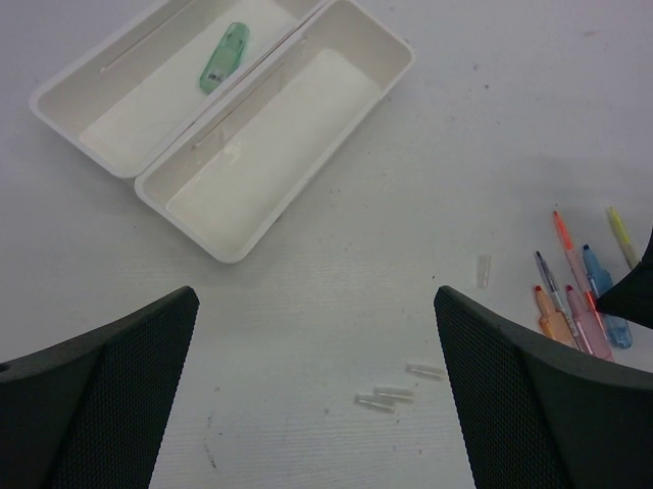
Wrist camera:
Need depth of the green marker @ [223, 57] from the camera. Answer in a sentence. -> The camera is 37.8 centimeters from the green marker @ [223, 57].
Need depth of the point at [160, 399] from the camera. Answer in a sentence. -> The camera is 11.9 centimeters from the point at [160, 399].
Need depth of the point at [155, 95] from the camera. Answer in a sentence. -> The camera is 36.5 centimeters from the point at [155, 95].
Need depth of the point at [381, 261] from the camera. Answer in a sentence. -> The camera is 38.1 centimeters from the point at [381, 261].
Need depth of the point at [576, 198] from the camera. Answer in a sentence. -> The camera is 45.6 centimeters from the point at [576, 198].
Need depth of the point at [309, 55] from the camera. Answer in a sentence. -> The camera is 40.2 centimeters from the point at [309, 55].
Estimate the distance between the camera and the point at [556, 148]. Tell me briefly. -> 46.8 centimeters or so.
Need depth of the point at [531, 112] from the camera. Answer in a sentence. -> Its depth is about 47.3 centimeters.
